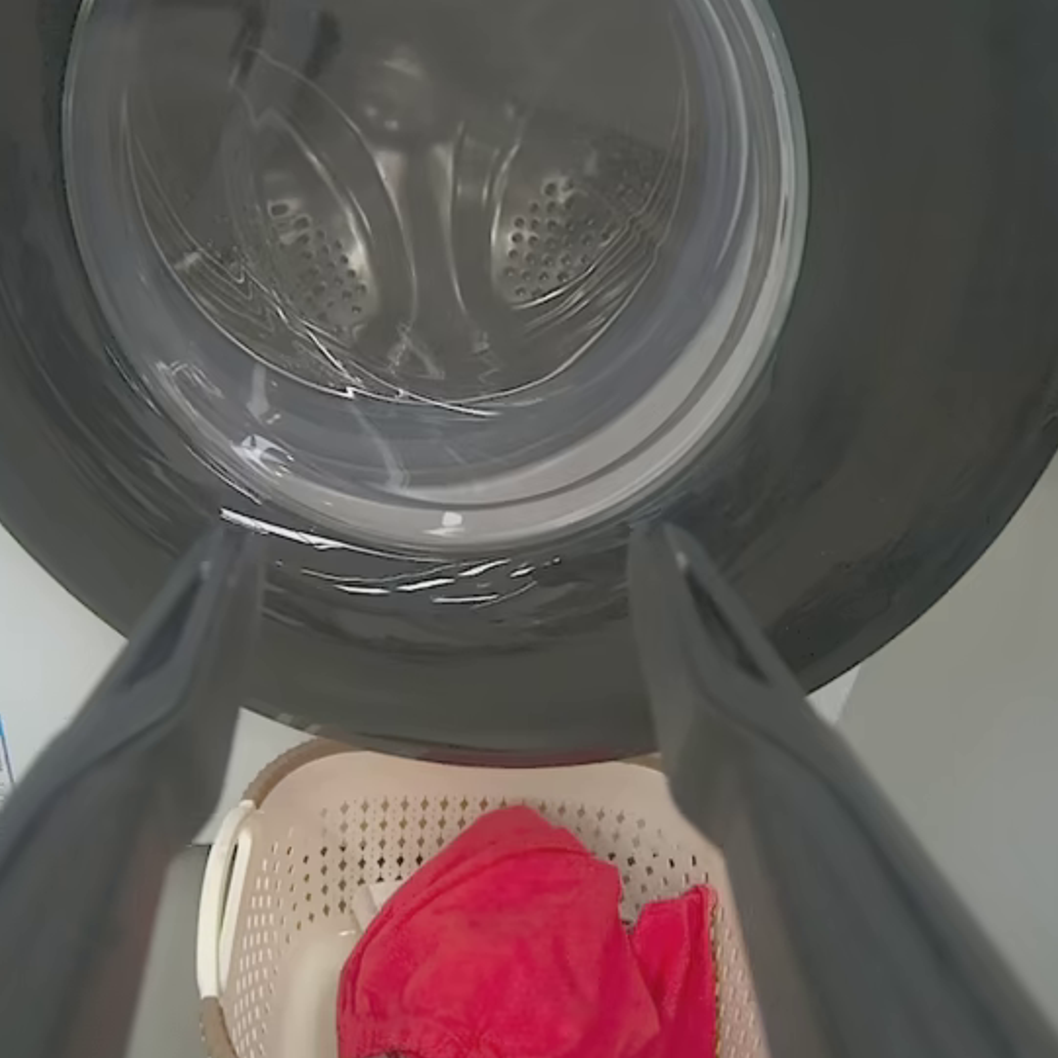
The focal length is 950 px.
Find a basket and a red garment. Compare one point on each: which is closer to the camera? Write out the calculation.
Basket: pixel (341, 820), depth ≈ 61.5 cm
Red garment: pixel (525, 1021), depth ≈ 47.5 cm
Comparison: 47.5 < 61.5
Closer: red garment
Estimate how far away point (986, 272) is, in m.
0.330
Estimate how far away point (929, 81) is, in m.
0.320
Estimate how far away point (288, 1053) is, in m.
0.544
